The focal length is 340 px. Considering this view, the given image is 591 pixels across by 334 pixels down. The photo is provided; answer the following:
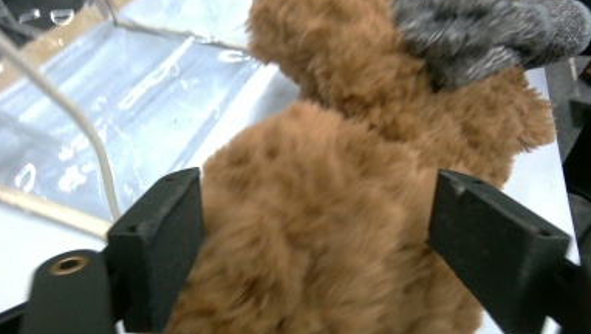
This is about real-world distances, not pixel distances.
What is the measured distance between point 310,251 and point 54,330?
0.205ft

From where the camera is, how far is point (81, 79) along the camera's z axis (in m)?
0.333

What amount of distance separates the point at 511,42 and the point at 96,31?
1.366 ft

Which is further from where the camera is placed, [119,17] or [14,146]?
[119,17]

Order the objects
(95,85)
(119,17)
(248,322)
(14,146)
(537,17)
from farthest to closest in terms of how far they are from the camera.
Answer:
(119,17) → (95,85) → (14,146) → (537,17) → (248,322)

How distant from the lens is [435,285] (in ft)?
0.327

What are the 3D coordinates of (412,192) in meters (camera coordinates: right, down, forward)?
(0.037, 0.008, 0.106)

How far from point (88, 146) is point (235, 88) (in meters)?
0.140

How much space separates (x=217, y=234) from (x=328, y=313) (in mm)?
41

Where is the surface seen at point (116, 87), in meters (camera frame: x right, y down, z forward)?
(-0.177, -0.079, 0.327)

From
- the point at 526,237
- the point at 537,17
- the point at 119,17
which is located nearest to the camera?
the point at 526,237

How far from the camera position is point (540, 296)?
0.221 ft

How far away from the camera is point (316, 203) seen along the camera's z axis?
100mm

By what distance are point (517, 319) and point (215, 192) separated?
82 mm

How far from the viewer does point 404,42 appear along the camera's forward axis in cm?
16.0

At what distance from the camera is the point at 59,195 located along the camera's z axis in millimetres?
248

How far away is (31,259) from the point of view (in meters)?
0.217

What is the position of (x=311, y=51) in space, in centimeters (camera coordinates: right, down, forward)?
(0.8, -5.8, 16.8)

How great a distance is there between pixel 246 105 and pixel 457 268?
0.847 ft

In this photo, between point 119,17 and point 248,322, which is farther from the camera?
point 119,17

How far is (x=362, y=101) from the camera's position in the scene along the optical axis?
6.05 inches

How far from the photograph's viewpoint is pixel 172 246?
7.2cm
